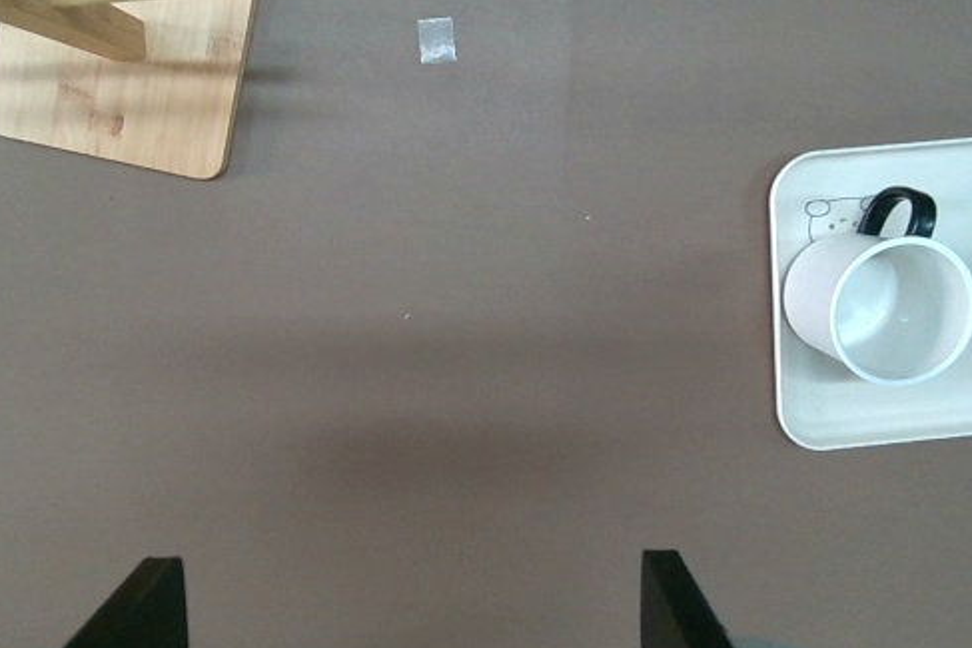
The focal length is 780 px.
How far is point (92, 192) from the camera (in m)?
0.536
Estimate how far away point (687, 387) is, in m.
0.568
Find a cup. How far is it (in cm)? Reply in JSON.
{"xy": [889, 306], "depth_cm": 56.6}
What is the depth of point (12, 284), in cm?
54.2
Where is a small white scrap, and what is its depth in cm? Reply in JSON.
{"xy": [436, 36], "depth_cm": 53.1}
